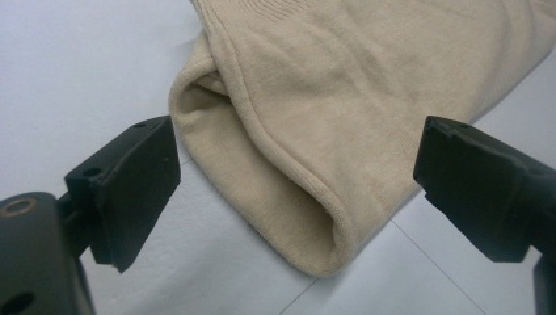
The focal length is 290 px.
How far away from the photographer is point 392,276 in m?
0.14

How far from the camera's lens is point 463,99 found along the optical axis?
206 millimetres

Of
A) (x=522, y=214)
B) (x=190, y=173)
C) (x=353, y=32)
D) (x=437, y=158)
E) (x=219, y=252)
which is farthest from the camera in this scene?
(x=353, y=32)

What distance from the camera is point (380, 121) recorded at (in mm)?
186

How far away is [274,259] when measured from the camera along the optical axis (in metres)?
0.14

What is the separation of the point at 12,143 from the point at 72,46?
8.5 cm

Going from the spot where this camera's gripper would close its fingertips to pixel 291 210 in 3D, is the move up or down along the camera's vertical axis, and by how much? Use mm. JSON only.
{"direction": "down", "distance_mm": 32}

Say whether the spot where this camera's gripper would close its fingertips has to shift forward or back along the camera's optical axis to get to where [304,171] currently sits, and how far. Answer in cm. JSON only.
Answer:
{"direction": "forward", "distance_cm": 3.8}

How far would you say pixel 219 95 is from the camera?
17.9 cm

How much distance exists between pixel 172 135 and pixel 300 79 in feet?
0.34

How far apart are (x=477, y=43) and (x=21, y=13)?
0.36m

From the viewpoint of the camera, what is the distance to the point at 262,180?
0.505 ft

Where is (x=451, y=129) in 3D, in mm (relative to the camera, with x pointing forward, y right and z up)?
(80, 49, 8)

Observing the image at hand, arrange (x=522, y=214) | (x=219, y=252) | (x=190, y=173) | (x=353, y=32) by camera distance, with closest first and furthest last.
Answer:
(x=522, y=214)
(x=219, y=252)
(x=190, y=173)
(x=353, y=32)

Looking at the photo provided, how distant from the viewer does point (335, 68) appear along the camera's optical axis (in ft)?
0.60

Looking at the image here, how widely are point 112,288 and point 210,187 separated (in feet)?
0.21

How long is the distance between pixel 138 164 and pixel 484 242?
92mm

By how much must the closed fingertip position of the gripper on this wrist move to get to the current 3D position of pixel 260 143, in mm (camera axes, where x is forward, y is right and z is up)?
(50, -15, 3)

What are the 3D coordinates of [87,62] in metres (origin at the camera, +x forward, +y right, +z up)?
(0.194, -0.131, 0.066)

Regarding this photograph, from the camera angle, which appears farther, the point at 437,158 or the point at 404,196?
the point at 404,196

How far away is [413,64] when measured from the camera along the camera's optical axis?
0.21 metres

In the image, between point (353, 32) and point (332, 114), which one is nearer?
point (332, 114)

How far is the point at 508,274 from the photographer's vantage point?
0.15 metres

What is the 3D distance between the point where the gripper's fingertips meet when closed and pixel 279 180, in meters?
0.05

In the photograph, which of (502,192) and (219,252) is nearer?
(502,192)

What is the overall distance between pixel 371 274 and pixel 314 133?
0.08 metres

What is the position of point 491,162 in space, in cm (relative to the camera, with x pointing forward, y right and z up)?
(6.9, 5.2, -0.1)
